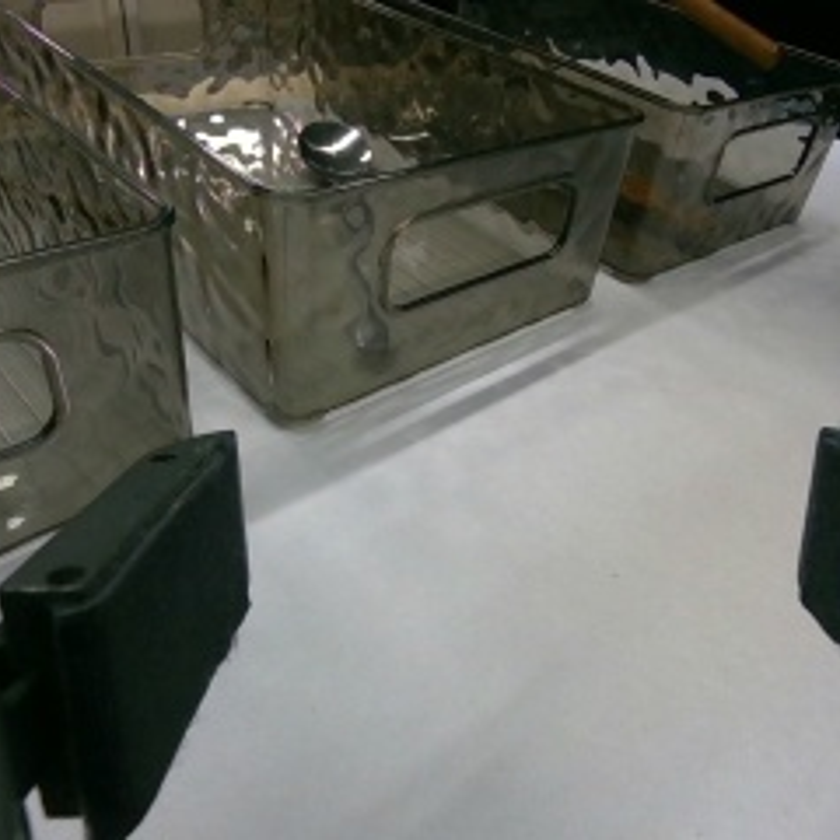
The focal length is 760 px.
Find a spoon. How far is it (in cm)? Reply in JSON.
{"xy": [334, 145], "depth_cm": 36.2}
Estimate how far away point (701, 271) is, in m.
0.353
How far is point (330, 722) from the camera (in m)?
0.165
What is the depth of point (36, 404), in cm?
22.7
